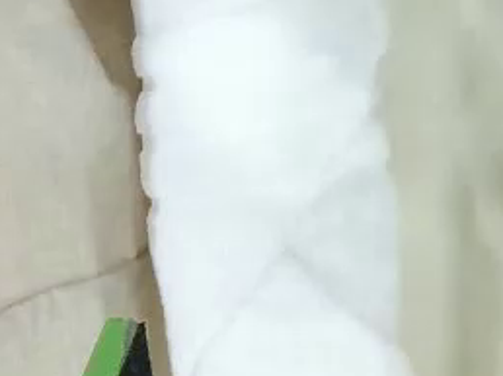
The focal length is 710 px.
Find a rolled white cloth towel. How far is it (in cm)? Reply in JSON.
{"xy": [270, 221], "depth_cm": 21.7}
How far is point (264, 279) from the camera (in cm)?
21.9
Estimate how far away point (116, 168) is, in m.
0.247
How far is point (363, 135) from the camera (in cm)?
22.9
